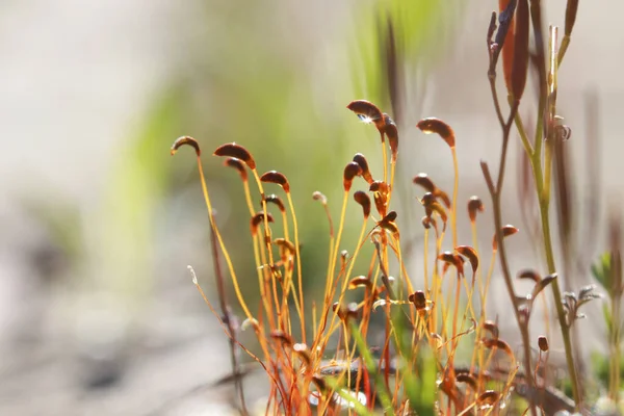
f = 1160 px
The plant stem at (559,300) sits 72mm from the camera.
